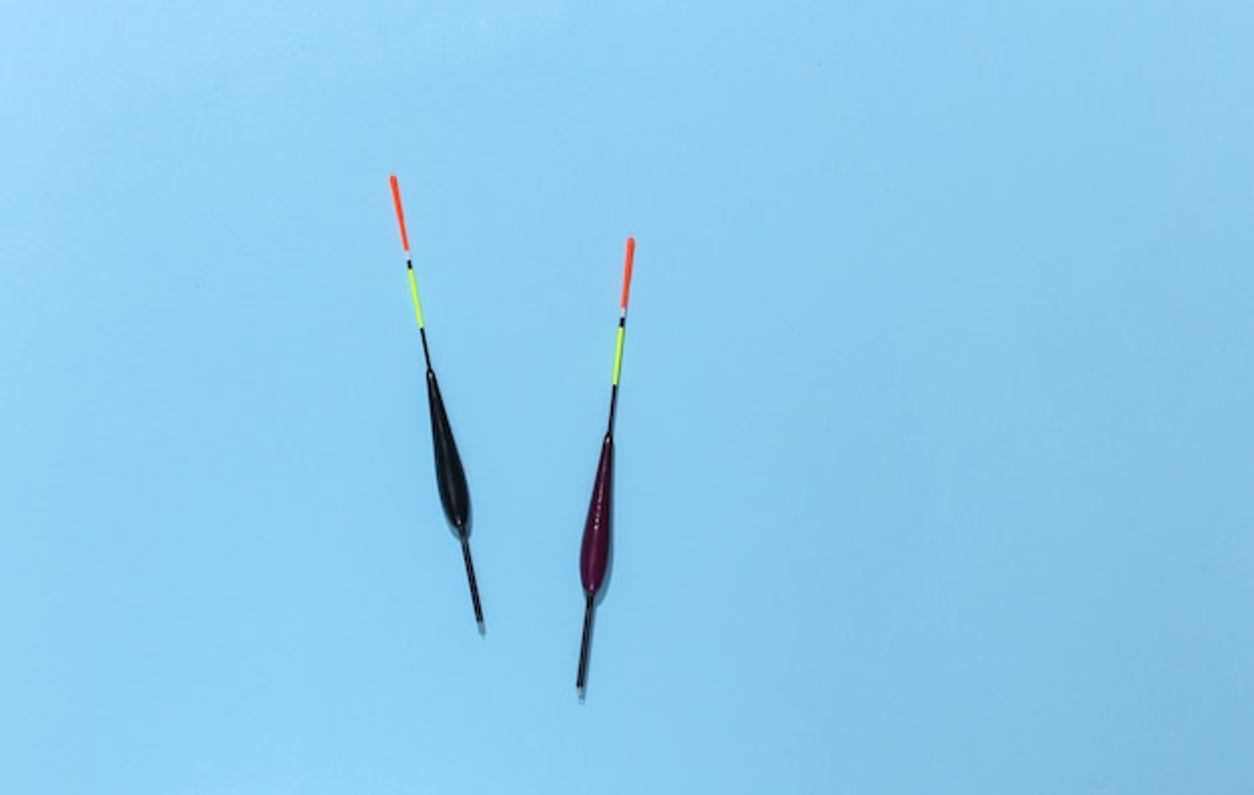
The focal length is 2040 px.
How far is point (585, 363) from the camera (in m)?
0.81
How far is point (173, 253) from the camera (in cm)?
79.7
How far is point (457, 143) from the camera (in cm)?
79.9
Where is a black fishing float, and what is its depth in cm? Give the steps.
Pixel: (441, 435)
Edges: (393, 175), (481, 631)
Apparent size = sqrt((481 - 393)**2 + (631 - 175)**2) = 464 px
Physical size ~ 18.0 cm
Distance = focal length * physical size / apparent size = 2040 * 18.0 / 464 = 79.1 cm
